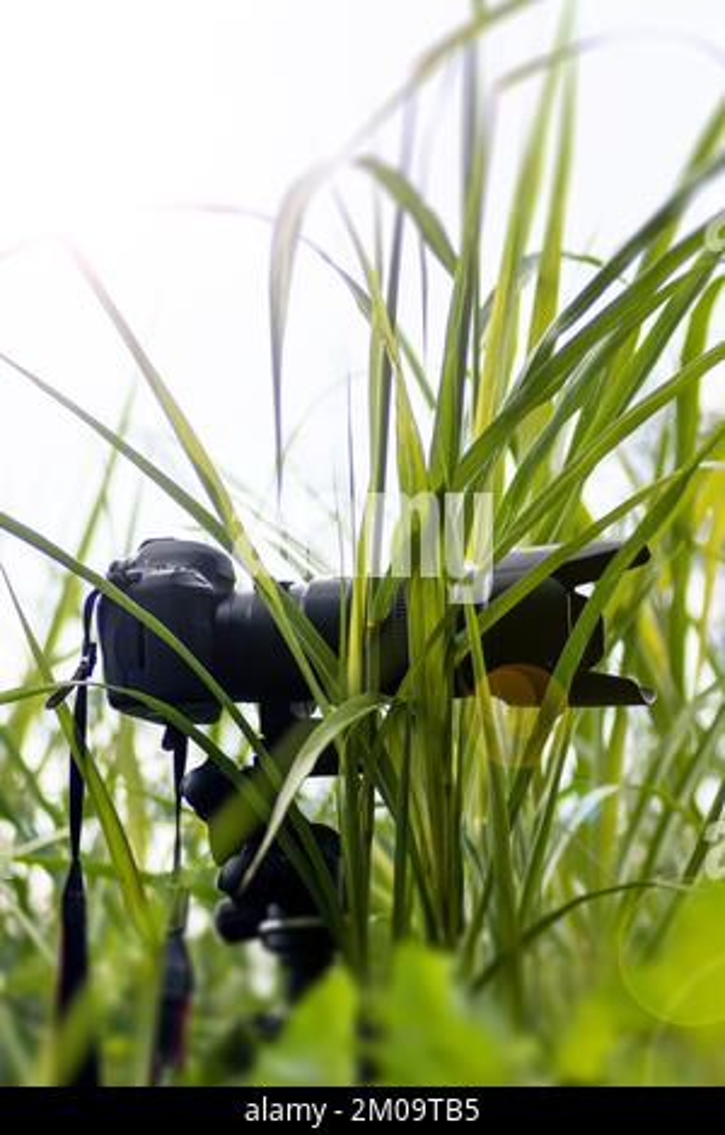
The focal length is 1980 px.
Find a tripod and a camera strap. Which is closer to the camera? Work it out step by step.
Tripod: pixel (274, 877), depth ≈ 126.6 cm
Camera strap: pixel (76, 863), depth ≈ 111.2 cm
Depths: 111.2 < 126.6
Answer: camera strap
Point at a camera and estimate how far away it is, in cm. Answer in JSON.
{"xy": [327, 602], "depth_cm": 131.0}
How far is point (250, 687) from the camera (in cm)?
132.7
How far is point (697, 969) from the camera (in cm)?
87.5
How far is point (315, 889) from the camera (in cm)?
123.5
